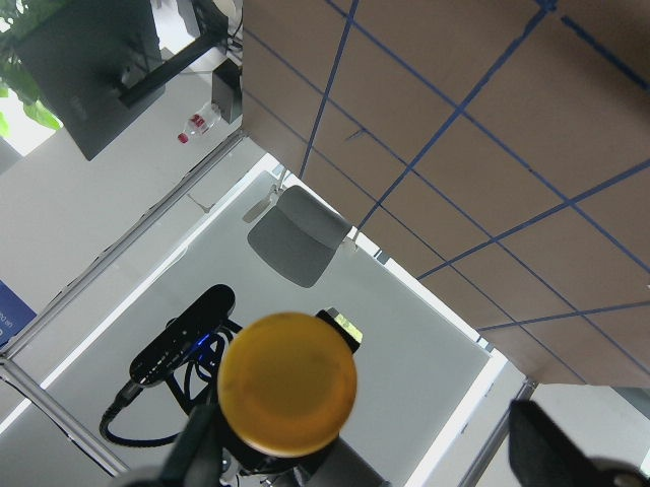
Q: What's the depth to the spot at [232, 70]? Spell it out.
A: One hundred thirty-three centimetres.
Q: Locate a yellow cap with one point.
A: [287, 381]
